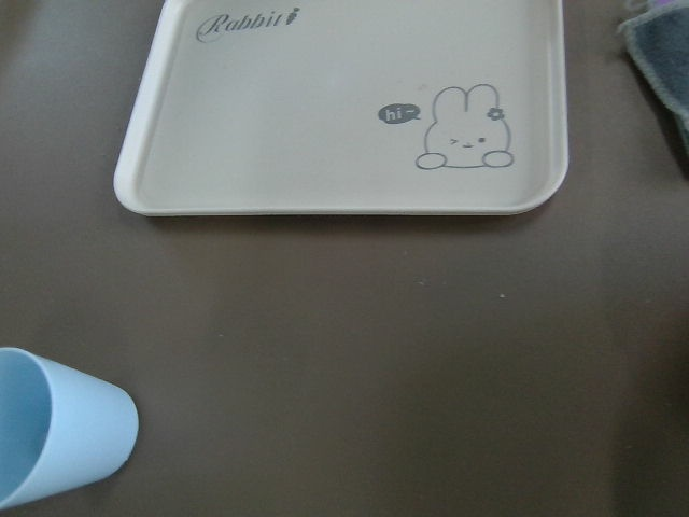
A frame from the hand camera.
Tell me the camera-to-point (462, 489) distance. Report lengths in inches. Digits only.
11.0
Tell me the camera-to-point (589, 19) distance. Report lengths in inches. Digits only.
13.5
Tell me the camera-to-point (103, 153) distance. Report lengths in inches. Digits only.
16.3
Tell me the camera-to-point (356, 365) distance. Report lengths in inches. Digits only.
12.4
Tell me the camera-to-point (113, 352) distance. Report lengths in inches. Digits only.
14.1
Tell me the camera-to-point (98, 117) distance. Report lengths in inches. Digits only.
16.8
